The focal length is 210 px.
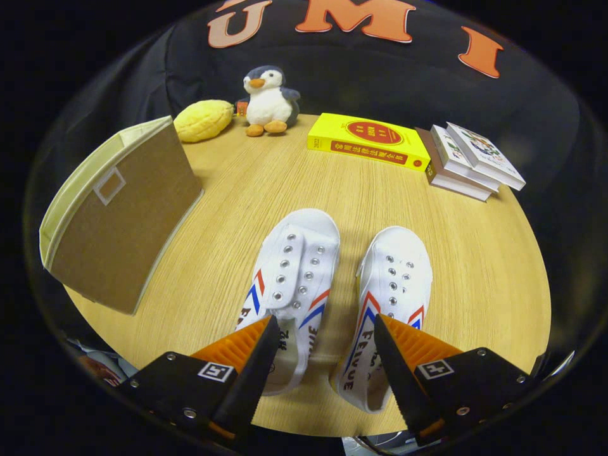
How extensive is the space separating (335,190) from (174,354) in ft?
1.08

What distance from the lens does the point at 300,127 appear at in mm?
504

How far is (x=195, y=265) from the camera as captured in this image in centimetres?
25.9

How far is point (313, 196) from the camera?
13.12 inches

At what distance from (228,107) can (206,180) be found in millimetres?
290

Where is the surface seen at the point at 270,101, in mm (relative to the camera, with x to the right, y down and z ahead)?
(-90, -354, 413)

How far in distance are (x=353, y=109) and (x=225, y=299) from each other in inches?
28.30

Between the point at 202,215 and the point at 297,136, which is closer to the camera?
the point at 202,215

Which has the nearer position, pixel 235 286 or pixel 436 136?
pixel 235 286

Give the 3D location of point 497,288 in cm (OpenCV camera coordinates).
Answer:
(30.4, 10.8, 20.8)

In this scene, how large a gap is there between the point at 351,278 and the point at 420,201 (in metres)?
0.21

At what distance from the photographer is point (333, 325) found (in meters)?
0.21

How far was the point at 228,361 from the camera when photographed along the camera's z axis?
0.08 metres

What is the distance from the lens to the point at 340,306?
22.3 centimetres

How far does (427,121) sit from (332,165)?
1.466 ft

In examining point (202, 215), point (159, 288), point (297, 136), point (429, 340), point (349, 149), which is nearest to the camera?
point (429, 340)

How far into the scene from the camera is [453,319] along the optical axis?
0.640 ft

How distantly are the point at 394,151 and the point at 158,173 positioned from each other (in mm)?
420

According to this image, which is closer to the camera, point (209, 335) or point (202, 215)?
point (209, 335)

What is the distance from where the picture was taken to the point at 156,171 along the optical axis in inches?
8.56

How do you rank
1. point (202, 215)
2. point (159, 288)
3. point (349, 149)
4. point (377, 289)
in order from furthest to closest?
point (349, 149)
point (202, 215)
point (159, 288)
point (377, 289)

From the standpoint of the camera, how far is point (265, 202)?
1.079 feet

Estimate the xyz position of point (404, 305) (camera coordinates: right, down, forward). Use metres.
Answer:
(0.093, 0.084, 0.167)
